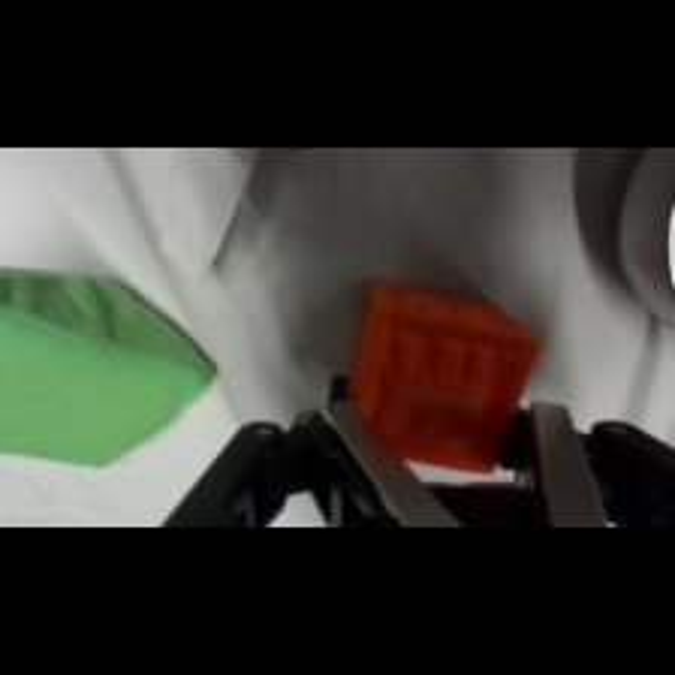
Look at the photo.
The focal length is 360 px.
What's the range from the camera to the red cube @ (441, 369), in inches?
5 inches
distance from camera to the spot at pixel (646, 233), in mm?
133 millimeters
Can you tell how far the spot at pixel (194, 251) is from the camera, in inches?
6 inches
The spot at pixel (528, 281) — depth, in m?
0.16 meters
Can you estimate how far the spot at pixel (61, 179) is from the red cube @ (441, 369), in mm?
174 millimeters
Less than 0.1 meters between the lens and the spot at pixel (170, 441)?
no
